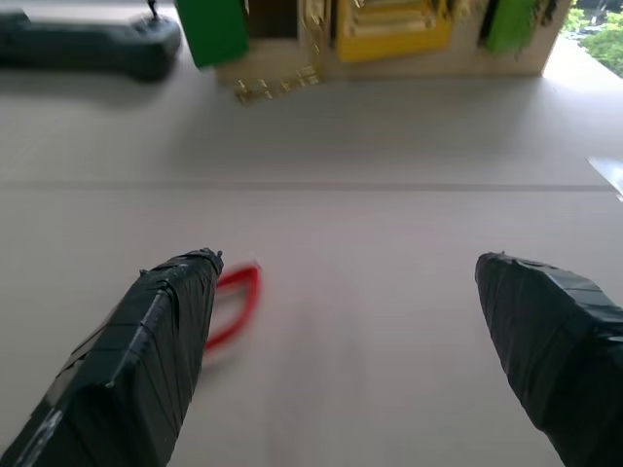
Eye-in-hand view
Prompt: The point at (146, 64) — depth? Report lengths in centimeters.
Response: 34.7 cm

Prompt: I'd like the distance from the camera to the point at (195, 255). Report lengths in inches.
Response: 3.8 in

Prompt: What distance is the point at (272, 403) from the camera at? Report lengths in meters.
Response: 0.149 m

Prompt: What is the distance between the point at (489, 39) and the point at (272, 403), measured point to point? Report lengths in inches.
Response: 14.1 in

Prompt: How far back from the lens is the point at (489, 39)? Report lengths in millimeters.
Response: 344 mm

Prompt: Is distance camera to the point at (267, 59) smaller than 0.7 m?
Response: yep

